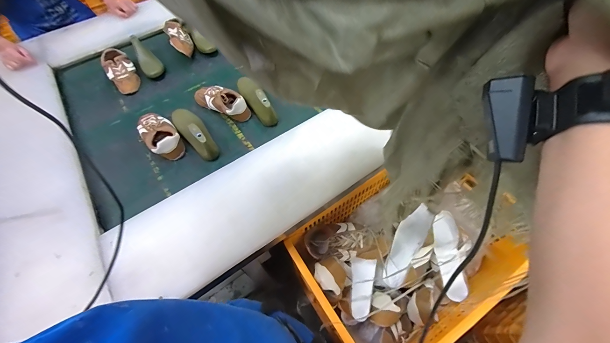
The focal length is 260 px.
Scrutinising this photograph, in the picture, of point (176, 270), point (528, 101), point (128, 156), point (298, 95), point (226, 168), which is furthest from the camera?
point (128, 156)

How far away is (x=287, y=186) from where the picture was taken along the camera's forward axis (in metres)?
0.668

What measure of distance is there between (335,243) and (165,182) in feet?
1.653

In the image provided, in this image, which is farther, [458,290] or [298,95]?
[458,290]

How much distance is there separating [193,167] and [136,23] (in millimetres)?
776

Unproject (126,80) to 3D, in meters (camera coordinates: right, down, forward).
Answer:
(-0.628, -0.322, 0.926)

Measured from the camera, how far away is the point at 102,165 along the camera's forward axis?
782mm

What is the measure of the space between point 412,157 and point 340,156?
0.211 meters

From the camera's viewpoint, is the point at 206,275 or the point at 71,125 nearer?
the point at 206,275

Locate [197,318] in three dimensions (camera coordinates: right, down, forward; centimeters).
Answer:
(-10.5, 14.5, 25.8)

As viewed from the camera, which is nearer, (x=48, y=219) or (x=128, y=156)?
(x=48, y=219)

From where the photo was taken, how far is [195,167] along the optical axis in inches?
29.83

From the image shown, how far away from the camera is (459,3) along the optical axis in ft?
0.665

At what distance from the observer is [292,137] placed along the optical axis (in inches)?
29.53

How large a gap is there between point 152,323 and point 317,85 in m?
0.374

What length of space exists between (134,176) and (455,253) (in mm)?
944

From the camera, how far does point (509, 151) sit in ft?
0.700

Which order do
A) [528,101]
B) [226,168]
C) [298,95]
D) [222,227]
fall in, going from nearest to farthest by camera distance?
[528,101] → [298,95] → [222,227] → [226,168]

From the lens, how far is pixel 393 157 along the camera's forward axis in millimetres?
576

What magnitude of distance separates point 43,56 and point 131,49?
30.5 cm

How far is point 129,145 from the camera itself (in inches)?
32.23

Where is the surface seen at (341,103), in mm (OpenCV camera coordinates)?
(72, -137, 524)

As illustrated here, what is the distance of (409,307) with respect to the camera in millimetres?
755
